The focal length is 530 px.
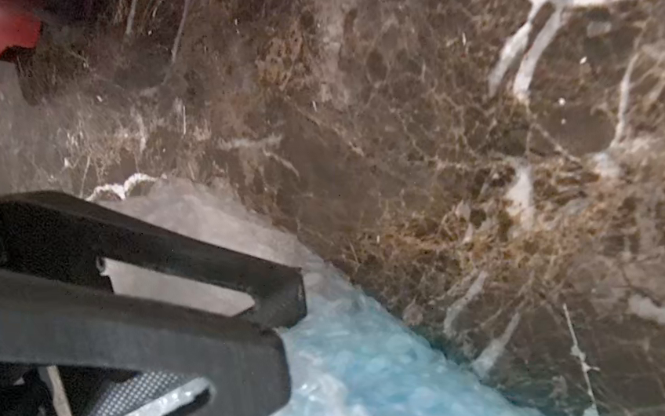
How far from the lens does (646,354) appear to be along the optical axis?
4.36 inches

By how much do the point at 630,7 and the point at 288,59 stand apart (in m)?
0.132

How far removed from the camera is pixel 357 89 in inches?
7.58

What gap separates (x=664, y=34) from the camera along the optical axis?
0.113 m

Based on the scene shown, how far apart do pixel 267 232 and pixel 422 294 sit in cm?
8.7

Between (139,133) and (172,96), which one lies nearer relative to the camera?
(172,96)

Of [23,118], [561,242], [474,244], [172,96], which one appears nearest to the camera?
[561,242]

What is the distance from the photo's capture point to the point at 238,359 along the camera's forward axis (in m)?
0.115

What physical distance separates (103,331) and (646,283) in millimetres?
116

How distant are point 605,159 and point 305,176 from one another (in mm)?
119

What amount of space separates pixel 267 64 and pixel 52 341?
15.0 cm

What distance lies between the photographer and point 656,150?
11.3 cm

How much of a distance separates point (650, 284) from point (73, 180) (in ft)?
1.245

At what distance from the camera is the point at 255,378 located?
0.116m

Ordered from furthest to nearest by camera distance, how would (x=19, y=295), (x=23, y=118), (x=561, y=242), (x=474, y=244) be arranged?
(x=23, y=118) → (x=474, y=244) → (x=561, y=242) → (x=19, y=295)

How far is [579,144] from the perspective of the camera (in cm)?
12.8

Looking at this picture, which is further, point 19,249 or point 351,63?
point 351,63

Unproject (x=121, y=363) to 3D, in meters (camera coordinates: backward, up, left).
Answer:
(-0.109, -0.028, 0.039)

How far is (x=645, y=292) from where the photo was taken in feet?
0.368

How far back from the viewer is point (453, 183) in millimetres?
159

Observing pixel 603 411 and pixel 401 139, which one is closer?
pixel 603 411

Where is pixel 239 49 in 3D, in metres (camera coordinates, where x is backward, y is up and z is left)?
(-0.249, 0.059, 0.035)

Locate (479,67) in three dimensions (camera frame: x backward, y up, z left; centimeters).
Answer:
(-15.3, 3.7, -4.3)
